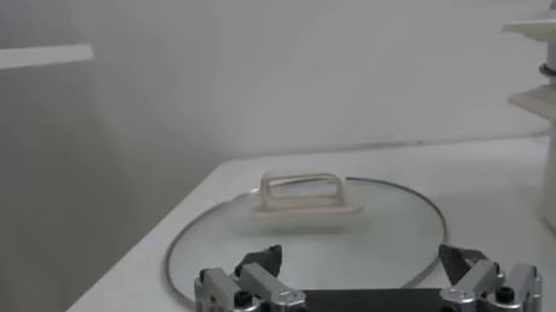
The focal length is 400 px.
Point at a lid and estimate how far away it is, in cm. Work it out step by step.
Pixel: (357, 228)
Edge pixels: (172, 243), (444, 223)
Span in pixels = √((444 − 172)² + (243 − 223)²) = 273 px
True span ≈ 29.3 cm
Depth = focal length × true span / span in pixels = 400 × 29.3 / 273 = 42.9 cm
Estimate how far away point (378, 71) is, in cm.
65.6
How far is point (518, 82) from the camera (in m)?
0.64
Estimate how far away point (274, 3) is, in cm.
63.2
